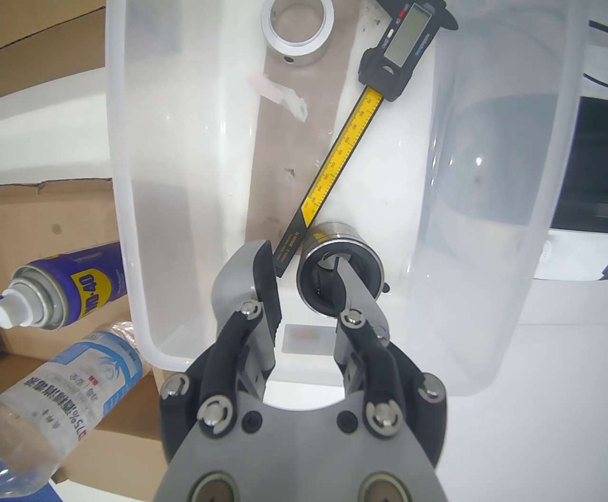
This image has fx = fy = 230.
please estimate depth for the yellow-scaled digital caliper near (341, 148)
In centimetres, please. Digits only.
16.9
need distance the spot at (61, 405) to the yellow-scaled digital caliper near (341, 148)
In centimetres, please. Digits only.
27.1
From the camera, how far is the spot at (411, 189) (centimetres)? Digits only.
18.3
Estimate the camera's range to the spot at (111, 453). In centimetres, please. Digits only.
22.6
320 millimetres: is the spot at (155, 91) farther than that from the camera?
no
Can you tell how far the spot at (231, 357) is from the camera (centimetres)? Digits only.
7.8
